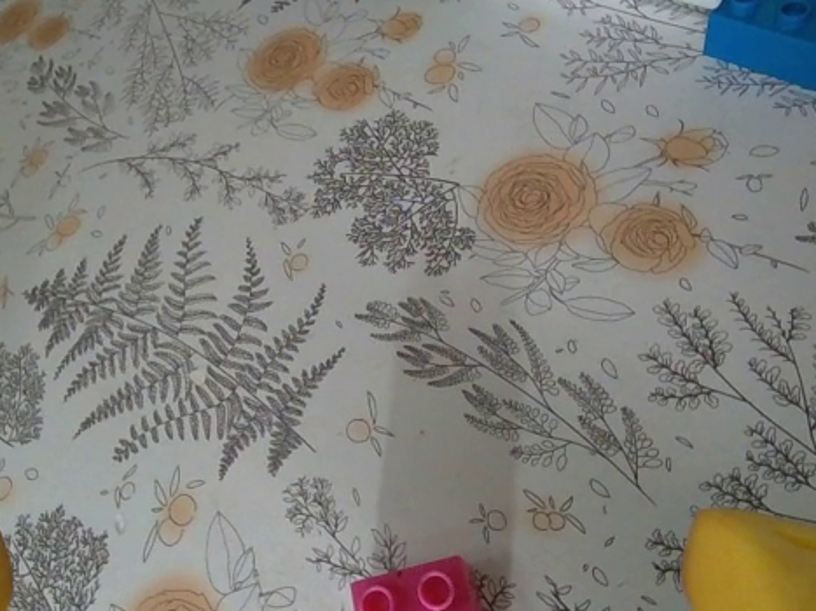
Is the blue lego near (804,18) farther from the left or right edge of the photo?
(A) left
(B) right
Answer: (A) left
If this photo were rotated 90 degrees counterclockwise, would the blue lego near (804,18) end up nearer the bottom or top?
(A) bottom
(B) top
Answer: (B) top
